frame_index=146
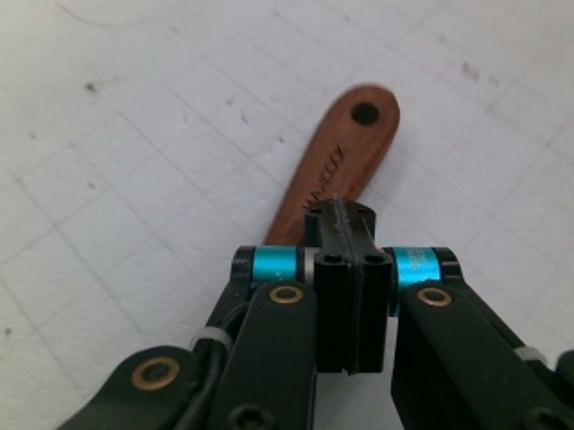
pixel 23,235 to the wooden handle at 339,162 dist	0.10 m.
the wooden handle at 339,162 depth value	0.11 m.
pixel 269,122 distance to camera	0.14 m.
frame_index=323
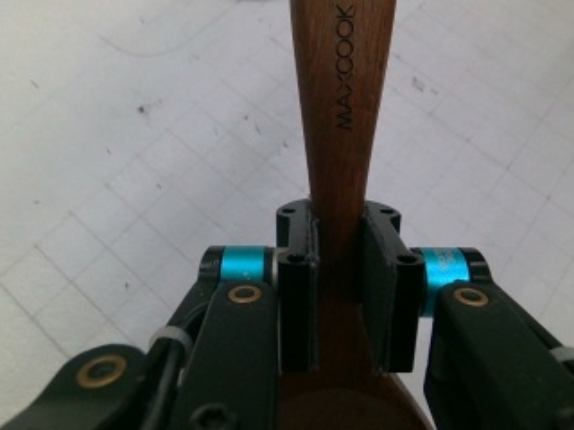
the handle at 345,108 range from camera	0.08 m.
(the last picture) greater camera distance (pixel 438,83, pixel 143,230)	Pixel 438,83.
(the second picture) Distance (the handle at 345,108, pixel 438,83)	0.16 m.
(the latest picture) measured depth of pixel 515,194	0.19 m.
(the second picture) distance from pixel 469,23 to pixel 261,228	0.18 m.
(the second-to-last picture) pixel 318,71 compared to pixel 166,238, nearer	Pixel 166,238.
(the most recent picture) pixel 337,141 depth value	0.08 m.
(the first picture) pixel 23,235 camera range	0.12 m.
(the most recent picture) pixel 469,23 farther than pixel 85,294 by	0.06 m.
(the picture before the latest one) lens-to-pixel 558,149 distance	0.14 m.
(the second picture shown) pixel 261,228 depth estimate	0.18 m.
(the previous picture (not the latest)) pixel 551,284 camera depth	0.11 m.
